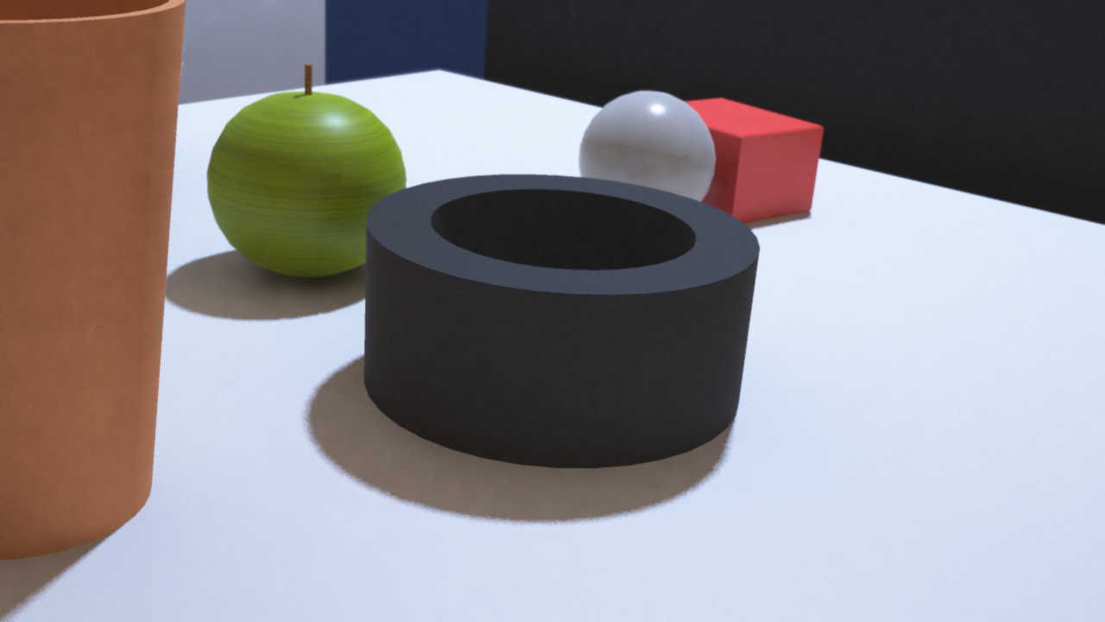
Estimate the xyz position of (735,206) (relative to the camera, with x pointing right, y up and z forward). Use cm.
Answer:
(7.8, 4.5, 53.1)

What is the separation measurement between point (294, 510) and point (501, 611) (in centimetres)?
6.1

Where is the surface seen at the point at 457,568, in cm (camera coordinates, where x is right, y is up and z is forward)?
(-2.1, -5.7, 27.4)

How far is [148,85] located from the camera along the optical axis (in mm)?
244

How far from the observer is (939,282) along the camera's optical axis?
18.98 inches

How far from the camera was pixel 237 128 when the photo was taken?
16.26 inches

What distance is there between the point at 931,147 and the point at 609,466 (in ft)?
1.409

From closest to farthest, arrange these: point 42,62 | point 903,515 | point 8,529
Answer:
point 42,62
point 8,529
point 903,515

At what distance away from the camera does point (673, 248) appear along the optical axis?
0.374 m

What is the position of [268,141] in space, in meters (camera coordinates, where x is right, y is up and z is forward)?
(-0.093, 0.055, 0.404)

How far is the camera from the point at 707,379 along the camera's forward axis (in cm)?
33.0

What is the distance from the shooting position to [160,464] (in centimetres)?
30.8

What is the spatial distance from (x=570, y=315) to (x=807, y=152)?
27.8 cm

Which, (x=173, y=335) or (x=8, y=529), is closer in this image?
(x=8, y=529)

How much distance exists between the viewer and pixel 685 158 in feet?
1.608

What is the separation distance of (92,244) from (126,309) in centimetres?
1.9

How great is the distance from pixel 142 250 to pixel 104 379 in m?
0.028

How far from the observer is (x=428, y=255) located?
322 mm

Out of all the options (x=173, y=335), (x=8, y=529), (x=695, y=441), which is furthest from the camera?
(x=173, y=335)

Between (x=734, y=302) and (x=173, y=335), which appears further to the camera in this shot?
(x=173, y=335)

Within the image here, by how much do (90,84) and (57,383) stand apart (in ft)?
0.204

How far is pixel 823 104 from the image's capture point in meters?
0.718

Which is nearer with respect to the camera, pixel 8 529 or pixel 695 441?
pixel 8 529
